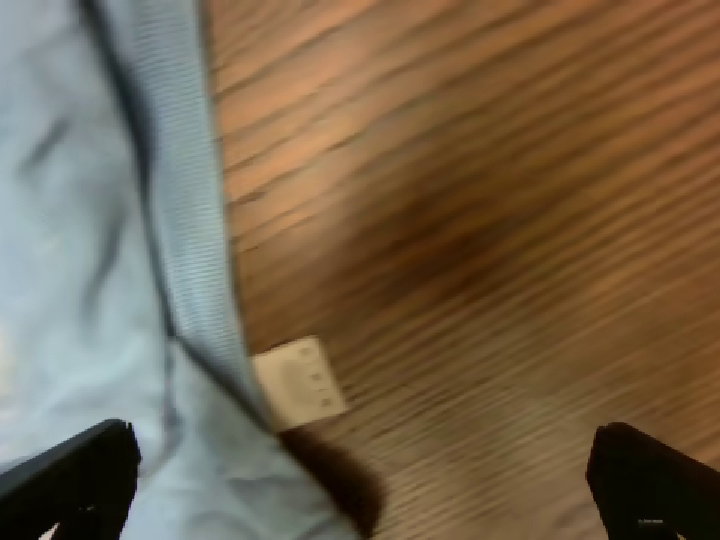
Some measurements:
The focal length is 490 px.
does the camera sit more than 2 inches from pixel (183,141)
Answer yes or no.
yes
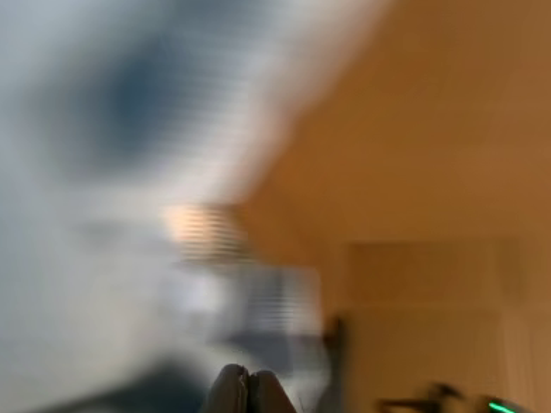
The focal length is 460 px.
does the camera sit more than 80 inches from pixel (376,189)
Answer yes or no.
no
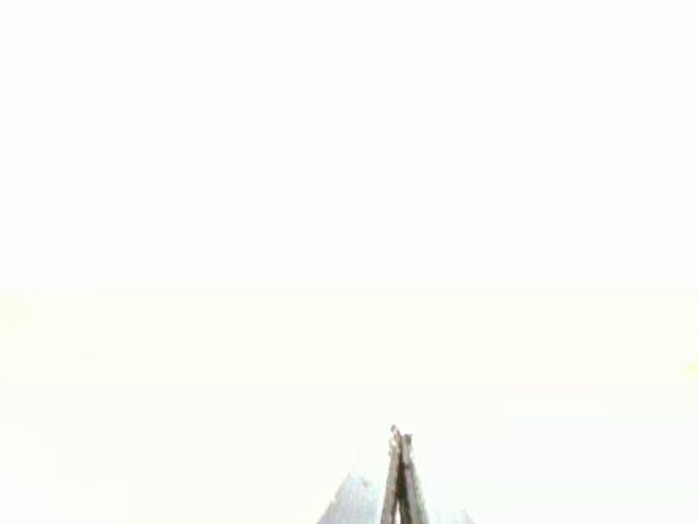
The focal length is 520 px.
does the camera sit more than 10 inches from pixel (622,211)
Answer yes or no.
no
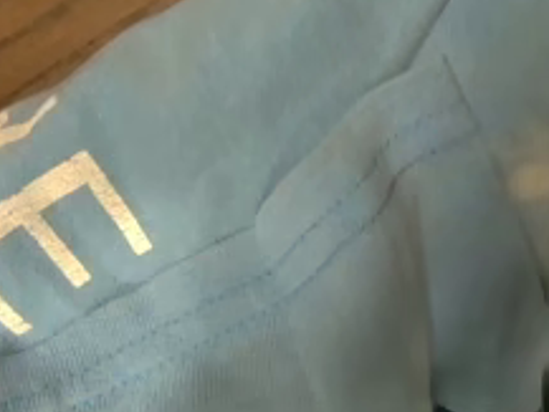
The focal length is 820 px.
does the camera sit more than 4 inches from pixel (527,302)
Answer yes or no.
yes
